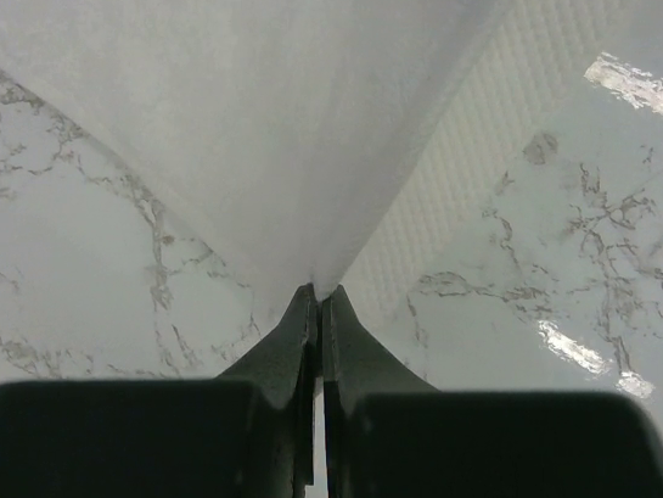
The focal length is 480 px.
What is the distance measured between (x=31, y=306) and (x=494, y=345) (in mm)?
259

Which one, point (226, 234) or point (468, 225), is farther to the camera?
point (226, 234)

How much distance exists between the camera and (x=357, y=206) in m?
0.212

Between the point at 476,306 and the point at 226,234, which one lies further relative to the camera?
the point at 226,234

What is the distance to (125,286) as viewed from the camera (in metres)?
0.256

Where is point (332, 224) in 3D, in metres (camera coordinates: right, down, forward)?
(0.001, -0.011, 0.218)

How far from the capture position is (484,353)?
8.06 inches

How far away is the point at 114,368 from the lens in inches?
10.58

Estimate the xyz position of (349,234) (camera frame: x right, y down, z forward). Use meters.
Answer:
(0.008, -0.007, 0.216)

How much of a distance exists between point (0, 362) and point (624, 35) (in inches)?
14.54

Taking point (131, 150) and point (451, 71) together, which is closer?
point (451, 71)

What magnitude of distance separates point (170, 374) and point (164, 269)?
5.8 centimetres

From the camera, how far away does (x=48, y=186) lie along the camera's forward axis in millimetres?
260

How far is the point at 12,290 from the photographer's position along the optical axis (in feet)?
0.928

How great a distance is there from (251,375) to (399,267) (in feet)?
0.449

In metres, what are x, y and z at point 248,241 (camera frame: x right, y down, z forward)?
(-0.040, -0.004, 0.230)

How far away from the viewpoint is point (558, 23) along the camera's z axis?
0.174 metres

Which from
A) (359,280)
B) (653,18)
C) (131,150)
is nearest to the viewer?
(653,18)

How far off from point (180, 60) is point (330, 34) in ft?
0.245

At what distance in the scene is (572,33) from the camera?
0.173m

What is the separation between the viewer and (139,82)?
0.754 ft

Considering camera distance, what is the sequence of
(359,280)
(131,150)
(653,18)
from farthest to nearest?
(131,150), (359,280), (653,18)

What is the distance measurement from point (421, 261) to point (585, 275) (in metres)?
0.064
